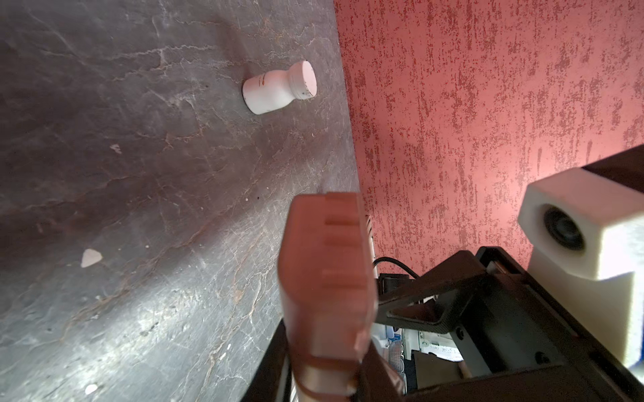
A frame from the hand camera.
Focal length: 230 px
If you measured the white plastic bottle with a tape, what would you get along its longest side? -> Approximately 7.7 centimeters.
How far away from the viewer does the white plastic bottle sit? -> The camera is 22.7 centimeters from the white plastic bottle.
